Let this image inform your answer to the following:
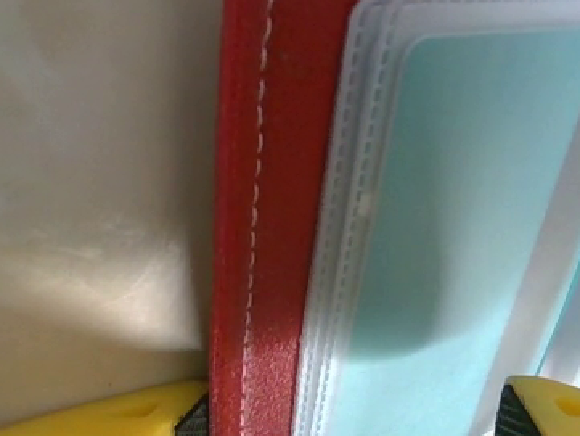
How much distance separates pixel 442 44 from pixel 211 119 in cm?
2.7

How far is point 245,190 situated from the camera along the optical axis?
0.067 meters

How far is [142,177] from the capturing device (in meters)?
0.070

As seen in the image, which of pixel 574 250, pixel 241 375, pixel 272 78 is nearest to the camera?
pixel 272 78

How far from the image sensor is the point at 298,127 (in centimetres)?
6.5

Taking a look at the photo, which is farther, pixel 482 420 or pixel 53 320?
pixel 482 420

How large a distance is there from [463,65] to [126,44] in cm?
3.6

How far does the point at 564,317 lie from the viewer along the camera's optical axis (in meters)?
0.124

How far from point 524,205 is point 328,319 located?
0.114 ft

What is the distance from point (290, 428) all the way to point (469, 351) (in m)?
0.035

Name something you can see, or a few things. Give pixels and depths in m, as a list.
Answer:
- teal credit card (473, 216): 0.087 m

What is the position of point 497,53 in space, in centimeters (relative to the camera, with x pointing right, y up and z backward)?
(2.4, 1.9, -7.2)

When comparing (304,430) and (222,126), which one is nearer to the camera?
(222,126)

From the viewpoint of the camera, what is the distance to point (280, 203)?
2.73 inches

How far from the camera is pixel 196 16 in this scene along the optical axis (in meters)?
0.063

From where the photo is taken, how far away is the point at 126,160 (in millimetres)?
68

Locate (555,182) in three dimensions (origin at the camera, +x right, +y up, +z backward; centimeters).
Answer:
(4.1, 0.5, -9.3)

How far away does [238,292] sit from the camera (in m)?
0.074
